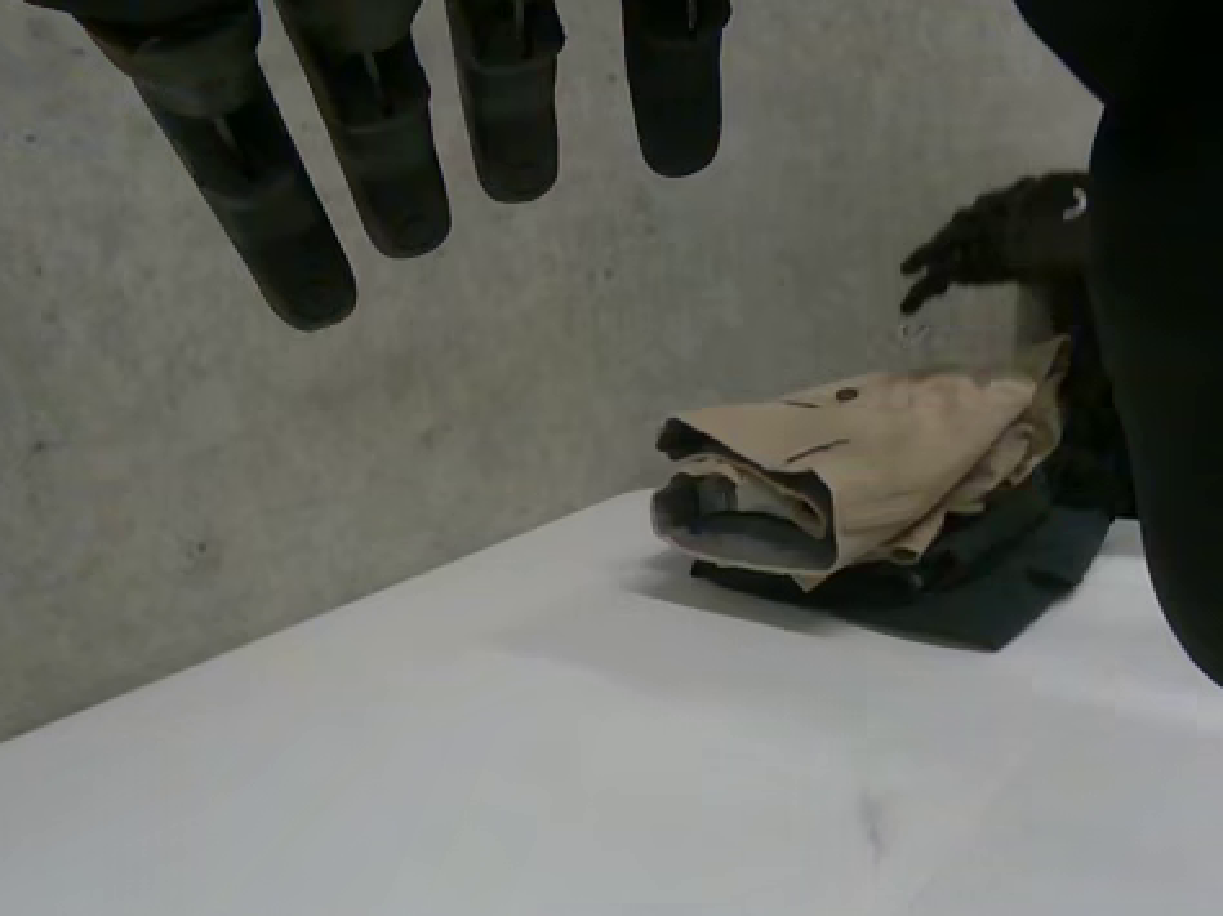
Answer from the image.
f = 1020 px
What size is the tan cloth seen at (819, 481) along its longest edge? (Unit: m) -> about 0.272 m
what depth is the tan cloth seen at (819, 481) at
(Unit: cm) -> about 60.8 cm
